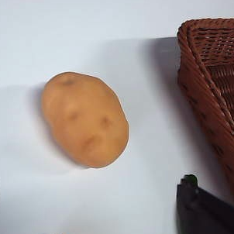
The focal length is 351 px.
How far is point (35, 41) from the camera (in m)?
0.387
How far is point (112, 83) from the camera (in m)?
0.399
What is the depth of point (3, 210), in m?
0.292
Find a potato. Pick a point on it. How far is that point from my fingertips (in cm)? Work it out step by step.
Where the fingertips would meet: at (87, 192), depth ≈ 13.3 cm
Potato: at (85, 120), depth ≈ 29.1 cm
Ahead = object depth − fingertip depth = 29.1 − 13.3 = 15.8 cm
Right of the fingertips ≈ -0.1 cm
Down from the fingertips ≈ -2.8 cm
Straight-line distance = √(ahead² + right² + down²) = √(15.8² + (-0.1)² + (-2.8)²) = 16.0 cm
